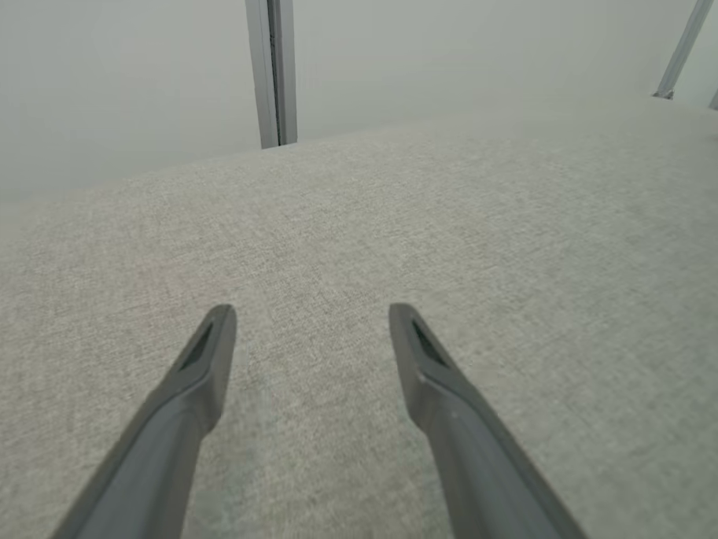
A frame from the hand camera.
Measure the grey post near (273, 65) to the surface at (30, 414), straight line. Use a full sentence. As the crow flies, the grey post near (273, 65) to the surface at (30, 414) is 57.0 centimetres.
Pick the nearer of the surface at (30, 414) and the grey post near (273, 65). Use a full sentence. Comparing the surface at (30, 414) with the grey post near (273, 65), the nearer to the camera is the surface at (30, 414).
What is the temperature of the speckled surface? The temperature of the surface cannot be determined from the photo.
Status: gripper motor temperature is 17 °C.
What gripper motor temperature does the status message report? The reported gripper motor temperature is 17 °C.
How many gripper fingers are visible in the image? Two gripper fingers.
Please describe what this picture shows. The picture shows a speckled grey surface in front of a pale background with grey posts, with dark gripper fingers extending in from the bottom edge.
